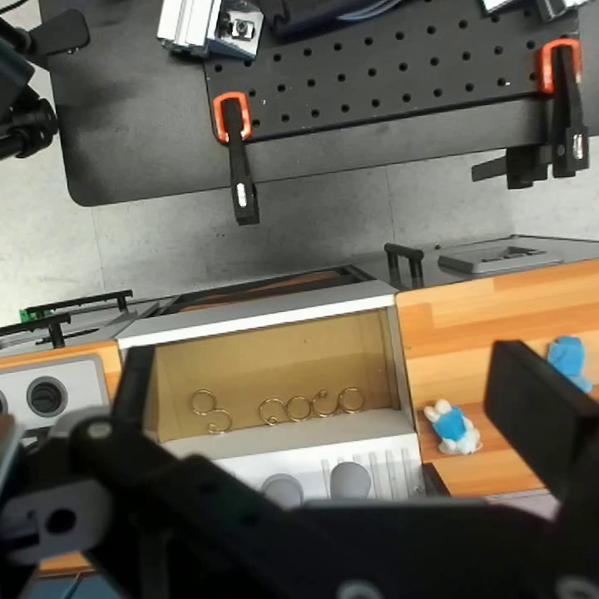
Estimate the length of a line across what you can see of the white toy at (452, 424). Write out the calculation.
Physical size ≈ 6.5 cm
Opposite edges: (441, 399), (465, 453)
Size in the image = √((465 - 441)² + (453 - 399)²) = 59 px
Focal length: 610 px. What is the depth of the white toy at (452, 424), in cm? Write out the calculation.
Distance from the camera = focal length · physical size / size in the image = 610 · 6.5 / 59 = 67.2 cm
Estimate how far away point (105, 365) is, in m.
0.773
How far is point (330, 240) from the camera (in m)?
1.275
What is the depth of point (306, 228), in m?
1.277
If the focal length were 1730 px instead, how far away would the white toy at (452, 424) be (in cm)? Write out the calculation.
Distance from the camera = focal length · physical size / size in the image = 1730 · 6.5 / 59 = 190.6 cm
